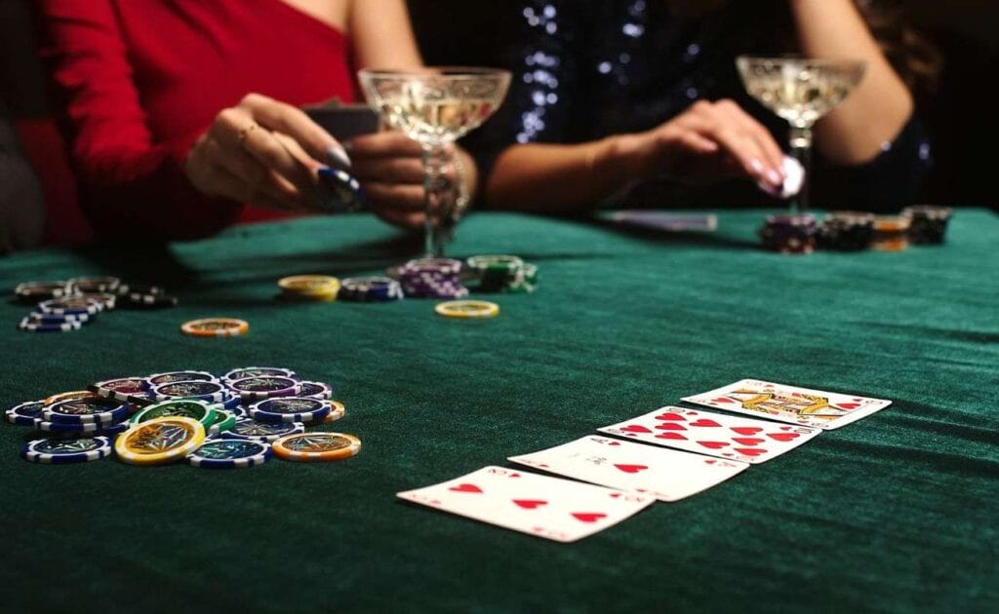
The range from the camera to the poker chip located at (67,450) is 29.5 inches.
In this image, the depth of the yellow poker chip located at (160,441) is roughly 29.6 inches.
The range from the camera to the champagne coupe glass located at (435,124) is 46.1 inches.
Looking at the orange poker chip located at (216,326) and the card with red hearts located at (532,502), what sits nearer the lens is the card with red hearts.
